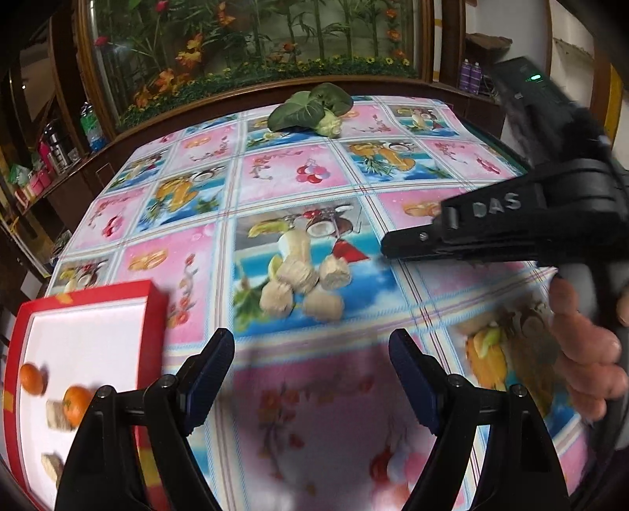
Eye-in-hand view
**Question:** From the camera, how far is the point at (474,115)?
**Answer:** around 36.5 in

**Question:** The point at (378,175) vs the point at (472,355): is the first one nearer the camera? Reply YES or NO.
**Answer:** NO

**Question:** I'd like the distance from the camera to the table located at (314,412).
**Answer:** around 4.6 in

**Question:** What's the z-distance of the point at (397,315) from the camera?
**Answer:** around 5.9 in

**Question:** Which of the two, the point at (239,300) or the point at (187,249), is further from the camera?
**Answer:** the point at (187,249)

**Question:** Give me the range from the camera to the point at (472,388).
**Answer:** around 2.5 in

